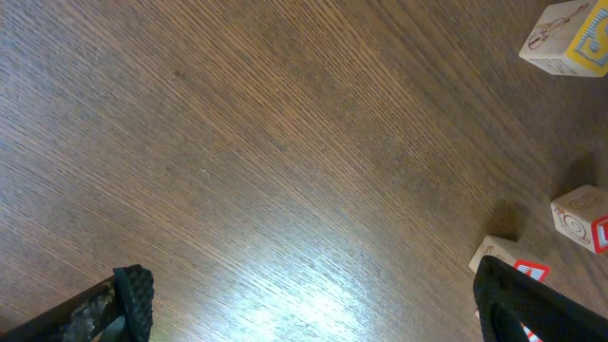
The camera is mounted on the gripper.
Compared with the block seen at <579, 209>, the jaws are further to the left in the image.
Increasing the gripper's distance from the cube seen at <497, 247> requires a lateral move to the left.
